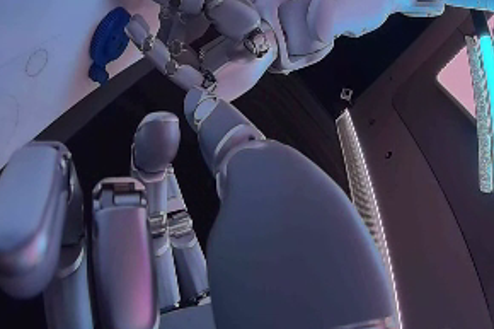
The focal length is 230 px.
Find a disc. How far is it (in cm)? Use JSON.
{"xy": [109, 36], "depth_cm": 22.7}
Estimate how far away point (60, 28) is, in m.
0.163
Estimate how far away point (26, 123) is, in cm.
18.7
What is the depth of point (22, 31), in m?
0.123
